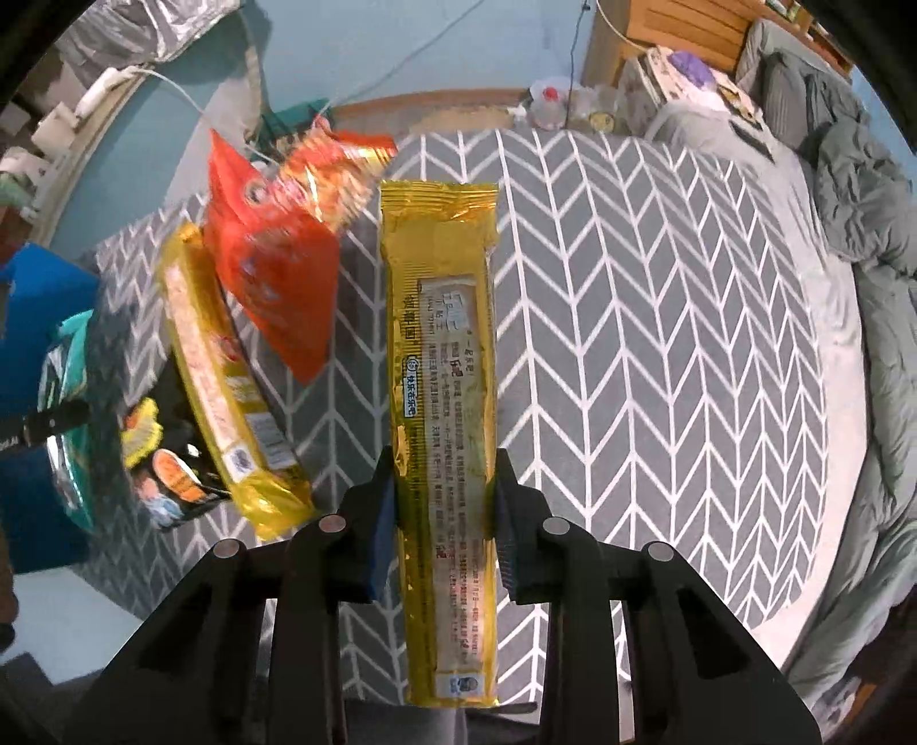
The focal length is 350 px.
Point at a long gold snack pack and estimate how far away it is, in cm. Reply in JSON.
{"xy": [443, 354], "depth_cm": 10.8}
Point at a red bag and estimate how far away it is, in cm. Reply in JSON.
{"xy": [269, 269], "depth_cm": 15.0}
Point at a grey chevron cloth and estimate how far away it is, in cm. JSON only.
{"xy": [630, 344], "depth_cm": 17.7}
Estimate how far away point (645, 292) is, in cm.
18.1
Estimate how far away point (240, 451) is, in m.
0.153
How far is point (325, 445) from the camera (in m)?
0.181
